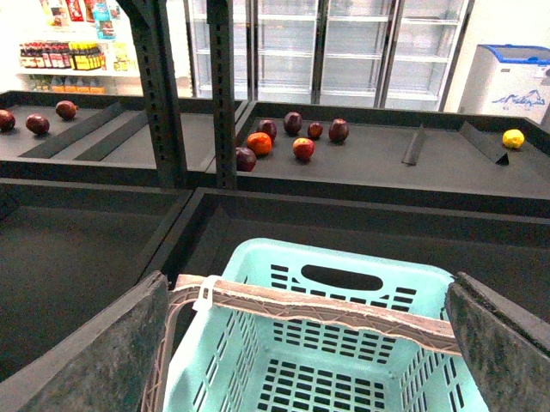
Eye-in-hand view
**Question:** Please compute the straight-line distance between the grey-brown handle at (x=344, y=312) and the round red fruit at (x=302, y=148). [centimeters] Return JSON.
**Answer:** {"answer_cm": 98.7}

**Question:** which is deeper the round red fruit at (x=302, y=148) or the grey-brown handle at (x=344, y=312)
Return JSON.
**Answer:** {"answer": "round red fruit"}

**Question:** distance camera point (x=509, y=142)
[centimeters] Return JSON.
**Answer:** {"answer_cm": 128.0}

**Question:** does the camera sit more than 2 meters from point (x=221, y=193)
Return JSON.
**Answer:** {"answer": false}

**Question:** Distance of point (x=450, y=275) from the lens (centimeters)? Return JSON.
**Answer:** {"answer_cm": 42.4}

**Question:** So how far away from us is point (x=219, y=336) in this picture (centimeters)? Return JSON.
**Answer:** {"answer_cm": 37.7}

